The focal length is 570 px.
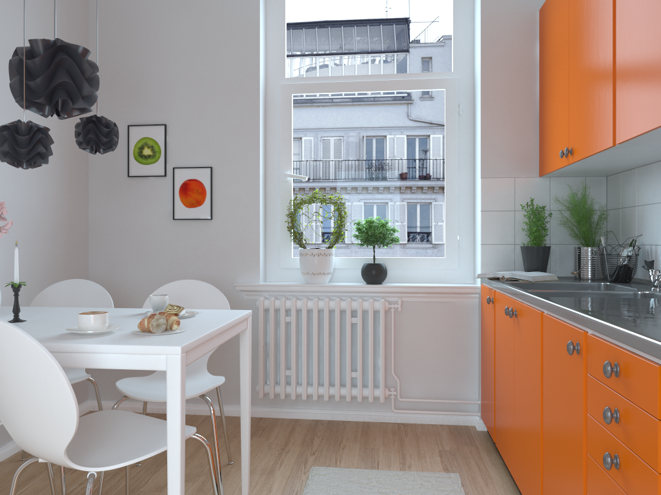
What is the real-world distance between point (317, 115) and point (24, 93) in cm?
198

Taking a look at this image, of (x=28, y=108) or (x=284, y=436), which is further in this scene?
(x=284, y=436)

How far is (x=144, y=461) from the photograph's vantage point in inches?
108

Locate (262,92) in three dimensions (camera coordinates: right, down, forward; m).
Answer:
(-0.31, -0.92, 3.52)

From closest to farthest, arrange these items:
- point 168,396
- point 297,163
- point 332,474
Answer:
point 168,396
point 332,474
point 297,163

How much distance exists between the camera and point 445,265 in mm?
3470

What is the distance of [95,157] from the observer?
3.59 metres

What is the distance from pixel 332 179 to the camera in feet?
11.7

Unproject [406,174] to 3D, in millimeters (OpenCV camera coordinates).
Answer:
(574, -406, 3508)

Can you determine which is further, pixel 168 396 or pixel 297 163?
pixel 297 163

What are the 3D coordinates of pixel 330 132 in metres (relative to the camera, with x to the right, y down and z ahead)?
(0.10, -0.68, 3.57)

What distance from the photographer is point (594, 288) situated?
105 inches

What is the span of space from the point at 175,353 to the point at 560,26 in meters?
2.39

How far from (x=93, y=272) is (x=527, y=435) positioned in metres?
2.67

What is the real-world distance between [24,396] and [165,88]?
2475mm

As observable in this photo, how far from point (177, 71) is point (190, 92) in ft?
0.51

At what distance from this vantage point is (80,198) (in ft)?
11.5

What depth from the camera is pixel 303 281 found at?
3.57 m

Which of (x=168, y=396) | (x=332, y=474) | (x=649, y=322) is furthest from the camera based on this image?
(x=332, y=474)

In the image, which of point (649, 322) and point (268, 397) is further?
point (268, 397)

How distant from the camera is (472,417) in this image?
10.8ft

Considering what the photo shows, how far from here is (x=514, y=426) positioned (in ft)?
7.76

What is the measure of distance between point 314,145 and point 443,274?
44.3 inches
